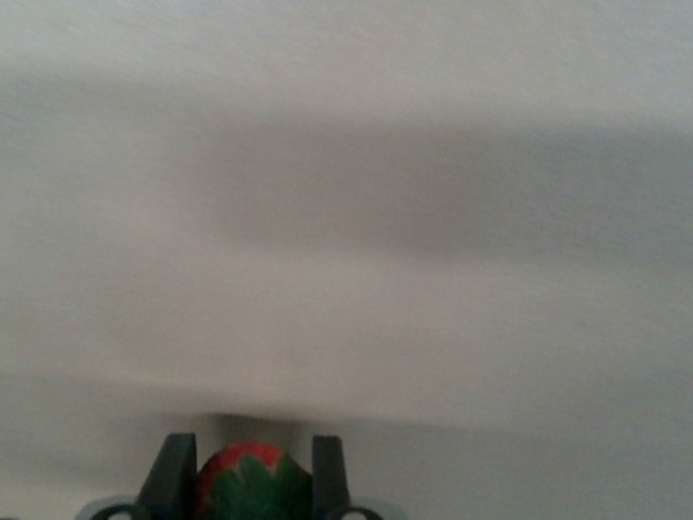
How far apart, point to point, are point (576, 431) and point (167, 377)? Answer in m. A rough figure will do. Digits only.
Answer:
0.11
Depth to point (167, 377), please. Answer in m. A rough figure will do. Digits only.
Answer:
0.17
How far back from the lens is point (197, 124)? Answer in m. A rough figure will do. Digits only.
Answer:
0.15
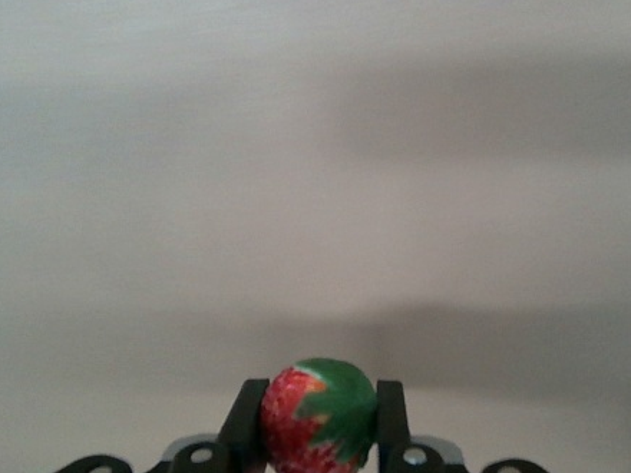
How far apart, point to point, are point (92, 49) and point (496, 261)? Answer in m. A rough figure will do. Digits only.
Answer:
0.15
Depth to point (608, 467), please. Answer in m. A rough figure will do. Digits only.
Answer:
0.20
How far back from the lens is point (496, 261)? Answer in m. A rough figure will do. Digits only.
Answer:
0.18
